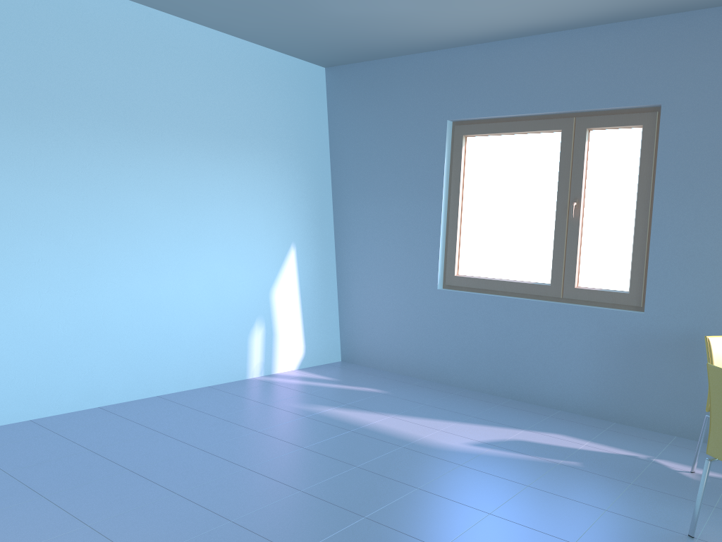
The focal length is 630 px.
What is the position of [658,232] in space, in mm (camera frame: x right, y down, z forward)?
(1795, -232, 3777)

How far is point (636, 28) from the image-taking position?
3.82 m

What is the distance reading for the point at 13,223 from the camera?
3.32 metres

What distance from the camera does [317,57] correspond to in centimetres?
506

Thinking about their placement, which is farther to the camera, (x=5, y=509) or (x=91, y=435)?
(x=91, y=435)

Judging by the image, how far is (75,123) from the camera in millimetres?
3610

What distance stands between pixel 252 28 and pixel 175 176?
119 cm

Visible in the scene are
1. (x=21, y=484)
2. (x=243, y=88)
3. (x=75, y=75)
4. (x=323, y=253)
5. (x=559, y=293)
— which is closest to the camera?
(x=21, y=484)

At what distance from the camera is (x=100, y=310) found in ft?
12.2

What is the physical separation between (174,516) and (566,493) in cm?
171

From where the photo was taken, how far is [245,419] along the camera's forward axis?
3658 millimetres

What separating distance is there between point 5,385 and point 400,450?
7.03 ft

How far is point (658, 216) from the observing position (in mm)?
3773

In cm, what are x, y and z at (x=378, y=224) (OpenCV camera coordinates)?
(15, -38, 507)

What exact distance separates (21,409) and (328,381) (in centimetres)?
203

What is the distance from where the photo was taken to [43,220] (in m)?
3.44

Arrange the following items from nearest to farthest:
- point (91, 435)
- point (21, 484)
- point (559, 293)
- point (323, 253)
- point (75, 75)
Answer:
point (21, 484), point (91, 435), point (75, 75), point (559, 293), point (323, 253)

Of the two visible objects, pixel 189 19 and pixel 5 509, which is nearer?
pixel 5 509

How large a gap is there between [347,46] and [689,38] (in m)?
2.30

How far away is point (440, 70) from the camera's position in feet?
15.4

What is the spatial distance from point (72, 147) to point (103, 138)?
0.67 feet

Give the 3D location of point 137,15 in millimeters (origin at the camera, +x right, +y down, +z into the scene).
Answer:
(-1420, -1617, 3966)

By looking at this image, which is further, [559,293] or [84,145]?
[559,293]
